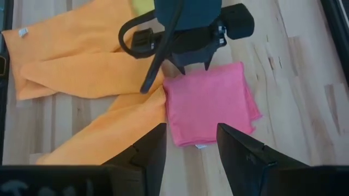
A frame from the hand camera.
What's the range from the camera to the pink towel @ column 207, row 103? The pink towel @ column 207, row 103 sits about 14 inches away.
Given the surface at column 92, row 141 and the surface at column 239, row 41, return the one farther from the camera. It would be the surface at column 239, row 41.
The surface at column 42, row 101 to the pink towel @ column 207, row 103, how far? Somewhere around 14 inches.
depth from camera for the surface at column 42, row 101 Estimated at 15 inches.
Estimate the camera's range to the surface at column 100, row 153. The surface at column 100, row 153 sits about 13 inches away.
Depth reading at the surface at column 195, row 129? About 14 inches.
